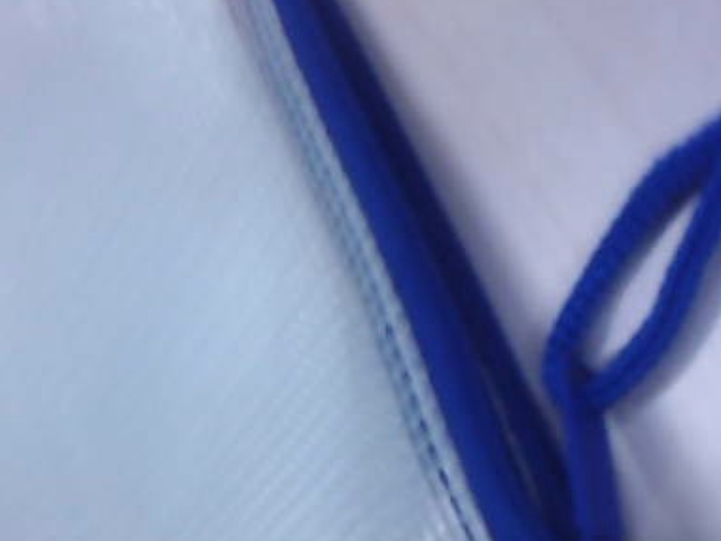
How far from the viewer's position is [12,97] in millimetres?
201

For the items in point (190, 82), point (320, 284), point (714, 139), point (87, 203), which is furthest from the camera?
point (87, 203)

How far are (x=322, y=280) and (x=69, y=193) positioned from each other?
75mm

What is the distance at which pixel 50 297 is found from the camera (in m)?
0.186

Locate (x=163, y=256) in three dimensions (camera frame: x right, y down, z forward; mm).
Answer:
(-33, -2, 153)

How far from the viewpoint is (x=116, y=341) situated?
6.44 inches

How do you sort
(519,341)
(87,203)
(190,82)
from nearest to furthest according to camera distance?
(519,341)
(190,82)
(87,203)

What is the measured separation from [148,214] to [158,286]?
0.042 feet

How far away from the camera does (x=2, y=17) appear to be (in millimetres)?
205

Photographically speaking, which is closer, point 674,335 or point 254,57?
point 674,335

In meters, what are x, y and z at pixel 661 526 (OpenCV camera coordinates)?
(0.030, 0.026, 0.082)

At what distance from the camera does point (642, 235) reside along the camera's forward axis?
0.086 metres

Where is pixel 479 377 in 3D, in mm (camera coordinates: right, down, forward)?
(14, 13, 102)

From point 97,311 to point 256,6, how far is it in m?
0.068

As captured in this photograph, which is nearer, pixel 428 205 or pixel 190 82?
pixel 428 205

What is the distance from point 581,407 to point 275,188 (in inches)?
2.53

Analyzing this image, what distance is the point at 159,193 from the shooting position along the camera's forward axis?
0.154 metres

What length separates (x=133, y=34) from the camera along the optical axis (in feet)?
0.534

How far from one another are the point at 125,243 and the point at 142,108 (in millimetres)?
24

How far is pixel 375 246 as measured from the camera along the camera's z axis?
119mm

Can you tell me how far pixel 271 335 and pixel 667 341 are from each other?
0.228ft

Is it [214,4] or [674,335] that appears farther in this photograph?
[214,4]

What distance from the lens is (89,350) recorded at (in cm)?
17.2
